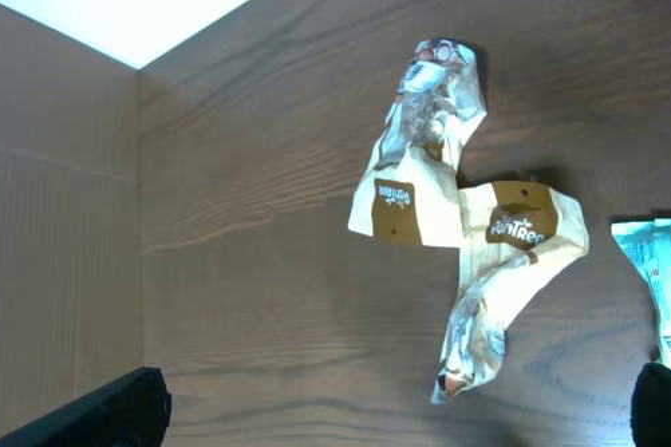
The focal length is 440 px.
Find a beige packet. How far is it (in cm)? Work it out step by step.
Location: (406, 197)
Endpoints: (403, 241), (441, 39)
Apparent span = sqrt((441 - 403)**2 + (241 - 39)**2) = 206 px
Physical span ~ 22.1 cm
Distance = focal length * physical span / apparent span = 440 * 22.1 / 206 = 47.2 cm
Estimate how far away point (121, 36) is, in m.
0.703
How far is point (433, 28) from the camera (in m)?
0.493
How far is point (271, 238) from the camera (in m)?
0.577
